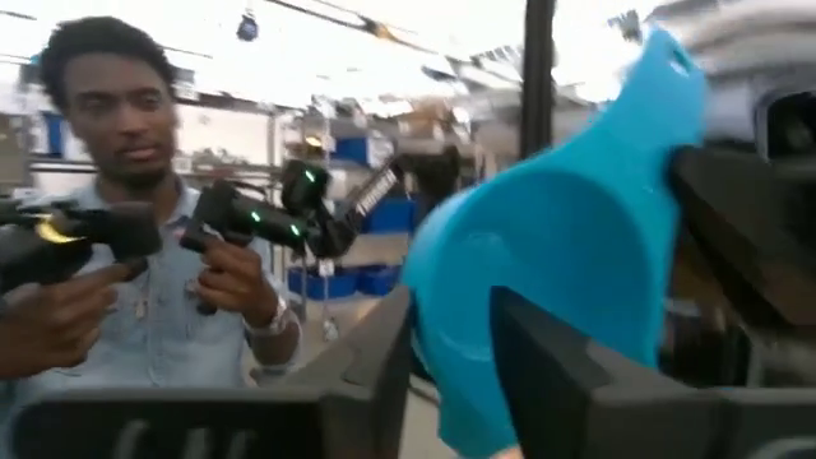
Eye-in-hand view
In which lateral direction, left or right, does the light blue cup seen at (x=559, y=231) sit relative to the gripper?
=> right
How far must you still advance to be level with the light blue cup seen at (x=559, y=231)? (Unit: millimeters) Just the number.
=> 27
